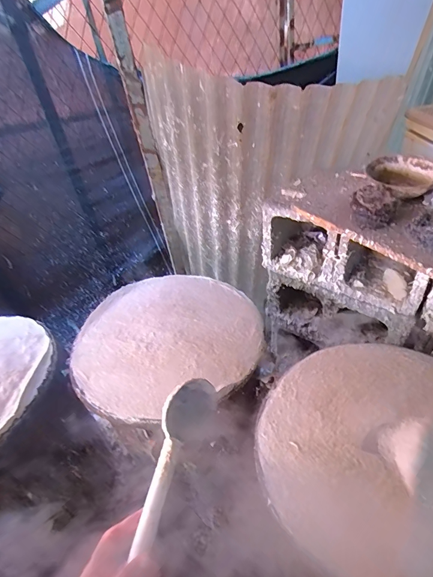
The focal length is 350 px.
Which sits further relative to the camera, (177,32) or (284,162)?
(177,32)

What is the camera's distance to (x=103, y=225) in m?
1.580

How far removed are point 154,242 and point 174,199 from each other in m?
0.499

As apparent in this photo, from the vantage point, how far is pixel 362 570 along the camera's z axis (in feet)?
1.287

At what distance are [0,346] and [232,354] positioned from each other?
0.490m

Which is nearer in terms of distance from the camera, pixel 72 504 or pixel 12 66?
pixel 72 504

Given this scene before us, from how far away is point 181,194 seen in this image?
1.105m

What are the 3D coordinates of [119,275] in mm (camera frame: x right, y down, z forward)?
(-461, -63, 1698)

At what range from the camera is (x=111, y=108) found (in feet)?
4.728

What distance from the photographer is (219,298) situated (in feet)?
2.574

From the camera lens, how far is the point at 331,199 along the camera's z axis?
0.745 metres

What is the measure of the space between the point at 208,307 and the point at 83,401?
30.2 centimetres

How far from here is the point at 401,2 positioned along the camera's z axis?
142.7 centimetres

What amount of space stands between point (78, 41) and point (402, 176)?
1319 millimetres

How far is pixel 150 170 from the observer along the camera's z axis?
1.126m

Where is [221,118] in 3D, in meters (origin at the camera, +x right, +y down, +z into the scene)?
(0.013, -0.400, 0.837)

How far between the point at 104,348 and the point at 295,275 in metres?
0.489

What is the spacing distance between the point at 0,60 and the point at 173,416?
1.496 meters

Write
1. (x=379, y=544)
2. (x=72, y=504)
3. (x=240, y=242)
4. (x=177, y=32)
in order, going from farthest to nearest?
1. (x=177, y=32)
2. (x=240, y=242)
3. (x=72, y=504)
4. (x=379, y=544)

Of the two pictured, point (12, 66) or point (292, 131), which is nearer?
point (292, 131)

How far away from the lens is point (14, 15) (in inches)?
50.03

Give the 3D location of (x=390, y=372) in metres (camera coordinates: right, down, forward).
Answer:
(0.299, 0.145, 0.585)

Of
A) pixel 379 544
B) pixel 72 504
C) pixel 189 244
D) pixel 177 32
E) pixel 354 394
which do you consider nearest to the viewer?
pixel 379 544
